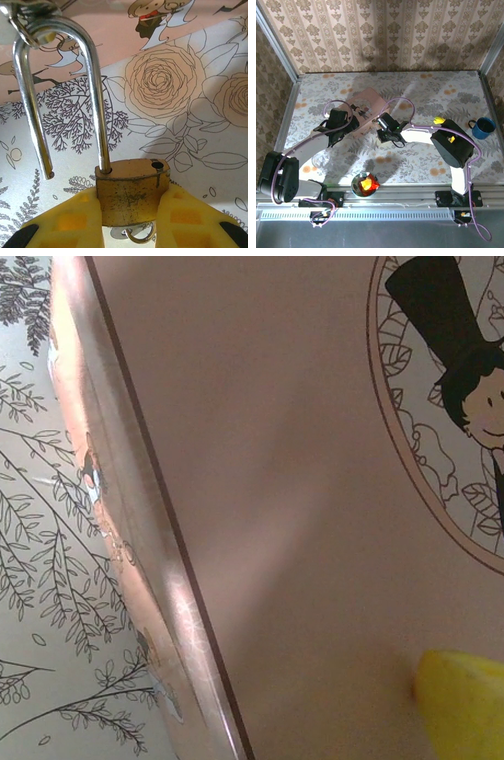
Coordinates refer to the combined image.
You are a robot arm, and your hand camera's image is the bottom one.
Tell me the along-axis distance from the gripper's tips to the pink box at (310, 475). ~1.7 cm
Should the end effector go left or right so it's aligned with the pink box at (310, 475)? Right
